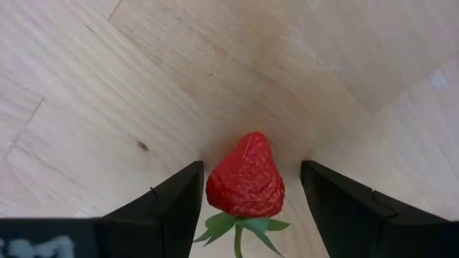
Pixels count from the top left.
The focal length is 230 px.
- What distance is the strawberry near 246,178 from the camera at? [millimetres] No need to be exact. Tell me briefly.
- Its depth is about 84 millimeters.
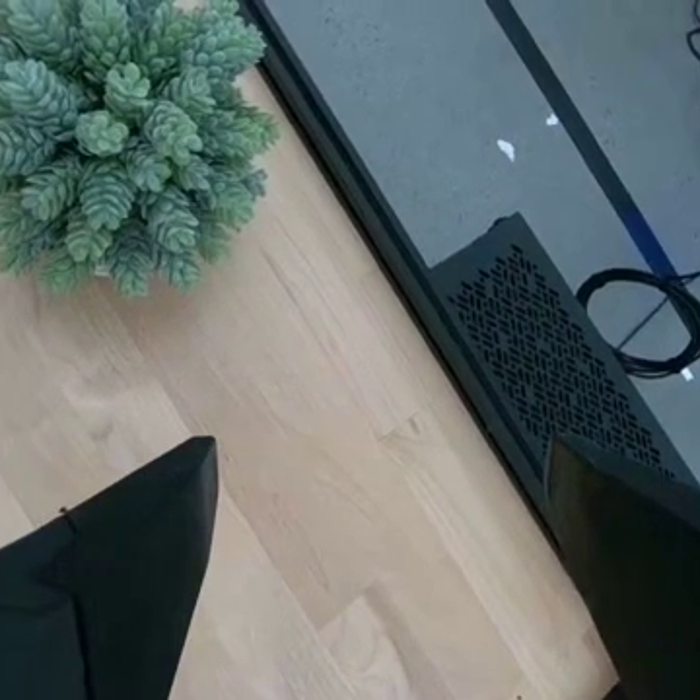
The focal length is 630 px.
- What distance is the pale-green spiky ball from the camera at? [millimetres] No need to be exact. Tell me briefly.
- Its depth is about 237 millimeters.
